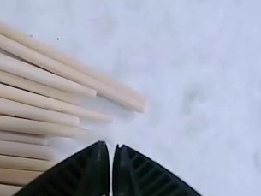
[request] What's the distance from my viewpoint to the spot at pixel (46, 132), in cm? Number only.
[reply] 17.7
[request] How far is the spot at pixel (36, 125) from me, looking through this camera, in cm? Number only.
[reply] 17.7
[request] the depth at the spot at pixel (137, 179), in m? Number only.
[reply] 0.114
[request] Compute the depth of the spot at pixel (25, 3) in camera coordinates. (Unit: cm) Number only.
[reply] 19.5
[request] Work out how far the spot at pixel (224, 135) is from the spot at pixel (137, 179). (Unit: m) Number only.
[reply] 0.101
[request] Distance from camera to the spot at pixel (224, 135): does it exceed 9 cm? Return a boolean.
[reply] true
